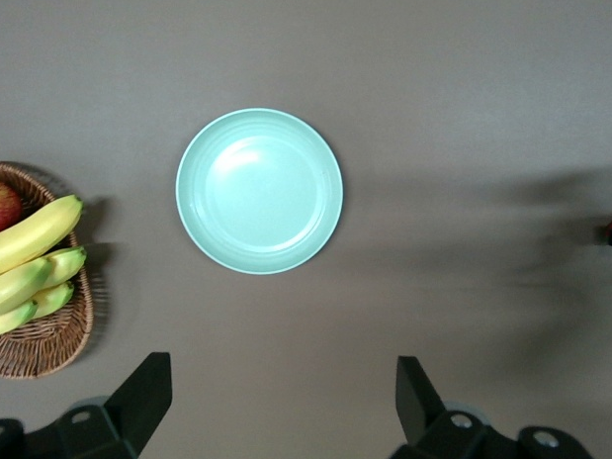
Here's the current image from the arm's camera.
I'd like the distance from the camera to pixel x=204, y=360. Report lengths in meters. 0.528 m
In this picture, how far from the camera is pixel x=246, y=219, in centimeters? 48.3 cm
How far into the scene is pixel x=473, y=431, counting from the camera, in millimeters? 99 mm
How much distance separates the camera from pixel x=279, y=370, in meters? 0.532 m
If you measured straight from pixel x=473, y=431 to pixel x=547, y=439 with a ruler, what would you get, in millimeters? 17 mm
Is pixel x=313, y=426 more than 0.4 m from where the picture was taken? yes
